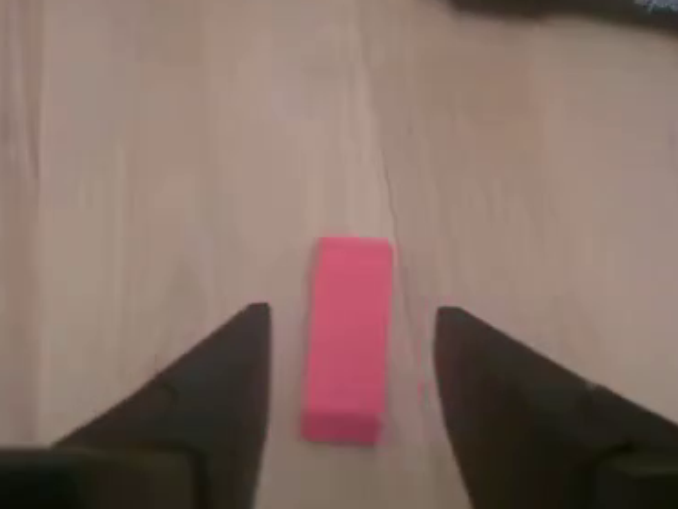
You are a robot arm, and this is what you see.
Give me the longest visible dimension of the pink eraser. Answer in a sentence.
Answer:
The longest measurement of the pink eraser is around 5.1 cm.
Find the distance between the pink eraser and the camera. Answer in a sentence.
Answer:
The range from the camera to the pink eraser is 14.1 cm.
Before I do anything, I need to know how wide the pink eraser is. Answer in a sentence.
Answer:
For the pink eraser, the width is 1.9 cm.
